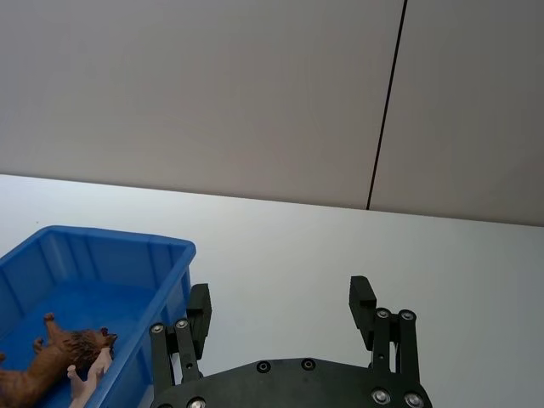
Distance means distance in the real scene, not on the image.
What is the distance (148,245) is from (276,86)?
11.67 inches

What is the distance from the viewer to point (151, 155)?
0.592 metres

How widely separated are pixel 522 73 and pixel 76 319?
61.2 centimetres

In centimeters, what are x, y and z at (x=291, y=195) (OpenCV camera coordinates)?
(3.5, -1.5, 58.3)

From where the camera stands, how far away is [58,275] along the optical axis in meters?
0.382

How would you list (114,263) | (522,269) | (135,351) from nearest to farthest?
(135,351) → (114,263) → (522,269)

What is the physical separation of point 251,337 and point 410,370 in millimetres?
238

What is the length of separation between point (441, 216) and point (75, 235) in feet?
1.743

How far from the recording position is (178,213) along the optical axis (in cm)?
54.1

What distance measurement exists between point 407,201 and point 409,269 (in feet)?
0.501

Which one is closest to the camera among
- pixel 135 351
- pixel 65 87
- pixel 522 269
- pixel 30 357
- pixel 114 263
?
pixel 135 351

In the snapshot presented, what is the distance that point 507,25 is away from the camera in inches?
16.32

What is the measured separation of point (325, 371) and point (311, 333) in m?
0.247

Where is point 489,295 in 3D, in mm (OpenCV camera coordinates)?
(260, 109, 395)

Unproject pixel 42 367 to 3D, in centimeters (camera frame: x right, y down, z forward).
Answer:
(-18.6, 13.4, 27.1)

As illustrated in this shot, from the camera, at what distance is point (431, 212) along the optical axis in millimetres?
551

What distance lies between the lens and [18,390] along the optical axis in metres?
0.258

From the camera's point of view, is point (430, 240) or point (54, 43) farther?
point (54, 43)

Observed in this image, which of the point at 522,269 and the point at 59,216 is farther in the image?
the point at 59,216

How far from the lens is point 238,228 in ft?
1.668

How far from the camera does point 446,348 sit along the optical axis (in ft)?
1.086

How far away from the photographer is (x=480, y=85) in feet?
1.477
